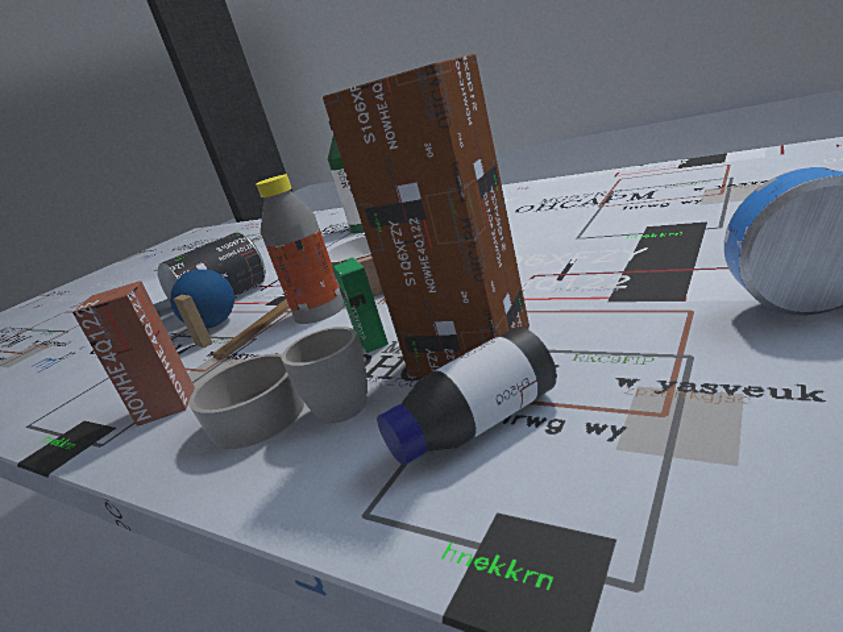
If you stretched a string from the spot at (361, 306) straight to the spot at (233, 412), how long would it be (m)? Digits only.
0.131
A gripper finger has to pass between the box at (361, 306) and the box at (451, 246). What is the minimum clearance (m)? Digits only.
0.042
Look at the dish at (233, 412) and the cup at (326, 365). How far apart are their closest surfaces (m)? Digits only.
0.005
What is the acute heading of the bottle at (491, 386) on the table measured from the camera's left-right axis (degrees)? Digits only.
31
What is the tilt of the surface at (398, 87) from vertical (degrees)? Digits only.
0
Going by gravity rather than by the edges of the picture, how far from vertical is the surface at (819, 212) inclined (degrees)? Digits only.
0
